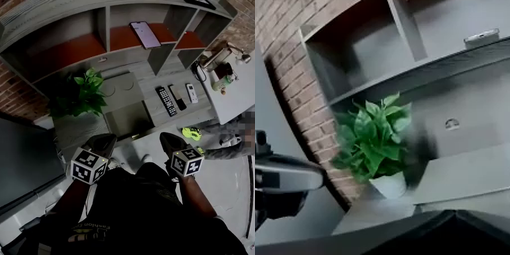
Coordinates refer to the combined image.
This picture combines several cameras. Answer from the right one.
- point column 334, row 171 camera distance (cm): 96.4
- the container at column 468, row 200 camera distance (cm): 31.5
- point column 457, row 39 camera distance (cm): 43.3
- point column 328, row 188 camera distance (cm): 100.9
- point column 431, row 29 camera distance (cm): 46.1
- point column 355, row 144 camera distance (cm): 45.6
